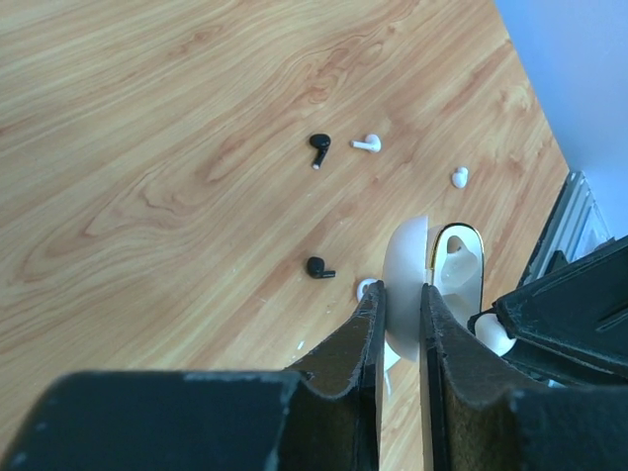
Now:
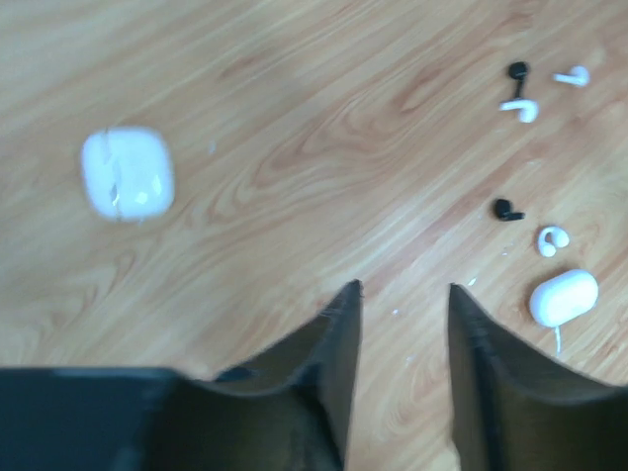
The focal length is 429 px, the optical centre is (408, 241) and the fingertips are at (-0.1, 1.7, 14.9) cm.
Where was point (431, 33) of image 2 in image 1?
[232, 103]
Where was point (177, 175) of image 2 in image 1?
out of view
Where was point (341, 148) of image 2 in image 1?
[140, 225]
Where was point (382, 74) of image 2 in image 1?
[182, 144]
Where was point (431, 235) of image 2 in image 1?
[252, 306]
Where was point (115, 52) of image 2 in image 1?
out of view
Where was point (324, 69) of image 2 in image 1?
[113, 139]
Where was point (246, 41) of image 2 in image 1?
out of view
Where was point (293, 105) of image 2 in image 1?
[72, 180]
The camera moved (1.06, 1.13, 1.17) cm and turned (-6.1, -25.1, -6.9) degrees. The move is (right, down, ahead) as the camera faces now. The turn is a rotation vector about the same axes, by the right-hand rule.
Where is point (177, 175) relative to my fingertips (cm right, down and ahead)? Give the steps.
Match in image 1: out of view, so can't triangulate
Depth by eye ≈ 27.6 cm
Right of the camera = (x - centre x) * depth / focal length = (177 - 408) * 27.6 / 429 = -14.9 cm
Down from the camera = (y - centre y) * depth / focal length = (175 - 241) * 27.6 / 429 = -4.2 cm
From the fingertips = (right, down, depth) - fingertips = (-14.9, -4.2, 27.6) - (-0.1, 1.7, 14.9) = (-14.8, -5.9, 12.7) cm
Between the fingers? no
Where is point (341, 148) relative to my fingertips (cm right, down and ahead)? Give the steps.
Match in image 1: (140, 225)
Lens distortion: small, but the point shifts too little to triangulate reliably
Depth by eye ≈ 31.3 cm
Right of the camera = (x - centre x) * depth / focal length = (341 - 408) * 31.3 / 429 = -4.9 cm
Down from the camera = (y - centre y) * depth / focal length = (148 - 241) * 31.3 / 429 = -6.8 cm
From the fingertips = (right, down, depth) - fingertips = (-4.9, -6.8, 31.3) - (-0.1, 1.7, 14.9) = (-4.8, -8.5, 16.4) cm
Between the fingers? no
